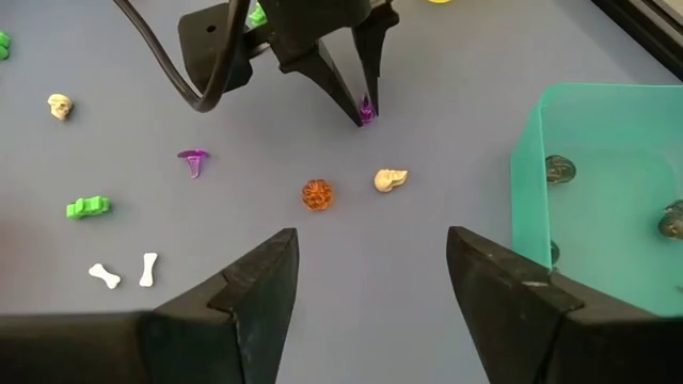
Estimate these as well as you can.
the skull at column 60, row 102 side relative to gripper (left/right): Left
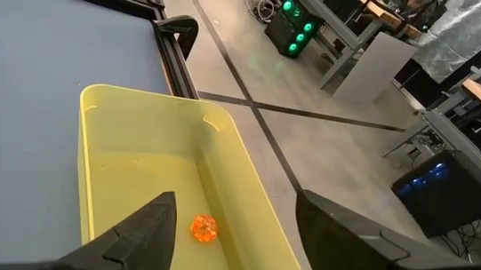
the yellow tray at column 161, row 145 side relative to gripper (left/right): Left
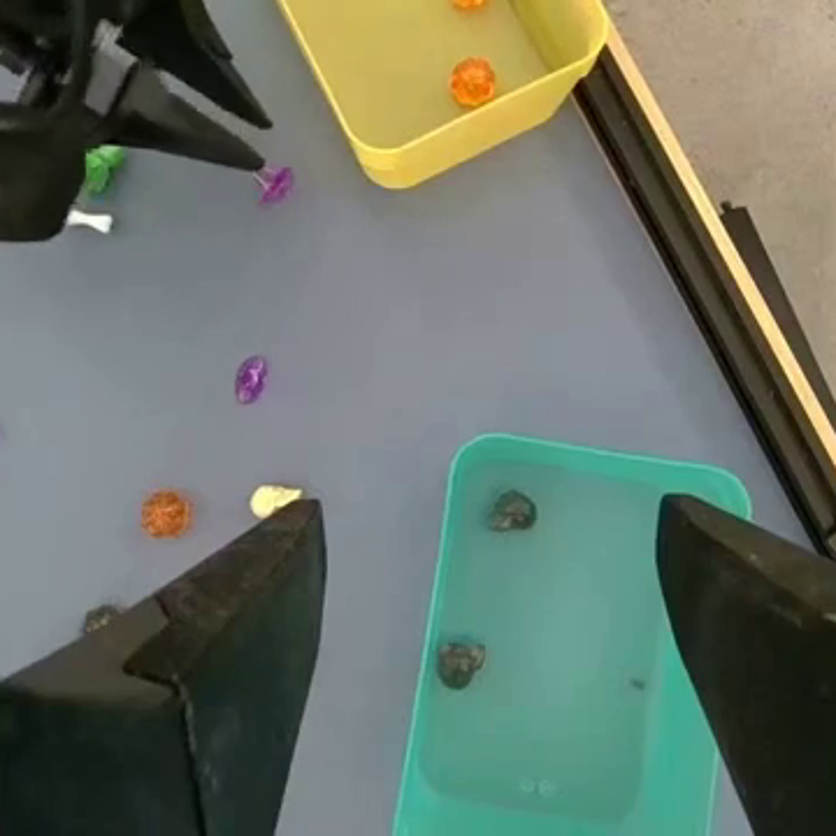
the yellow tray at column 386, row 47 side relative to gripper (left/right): Left
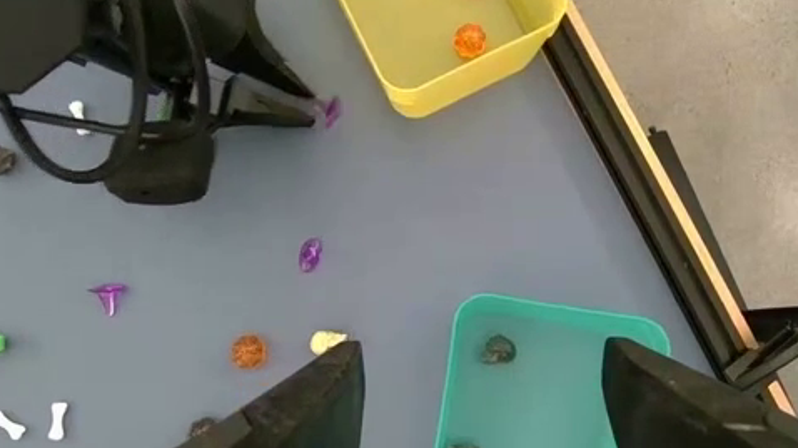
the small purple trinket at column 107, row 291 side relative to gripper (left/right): Left
